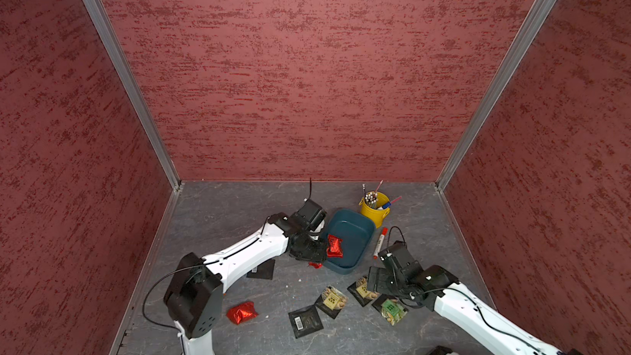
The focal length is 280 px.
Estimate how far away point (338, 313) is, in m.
0.88
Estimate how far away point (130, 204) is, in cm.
94.4
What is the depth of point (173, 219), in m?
1.12
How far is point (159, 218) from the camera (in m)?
1.15
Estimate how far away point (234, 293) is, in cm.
91.6
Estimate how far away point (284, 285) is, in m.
0.93
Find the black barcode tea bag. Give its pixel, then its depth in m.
(305, 320), 0.858 m
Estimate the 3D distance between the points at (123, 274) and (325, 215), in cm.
68.2
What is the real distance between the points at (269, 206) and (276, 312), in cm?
43.8
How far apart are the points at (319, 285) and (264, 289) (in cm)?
18.4
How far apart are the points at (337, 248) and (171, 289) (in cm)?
61.1
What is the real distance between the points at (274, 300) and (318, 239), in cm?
28.5
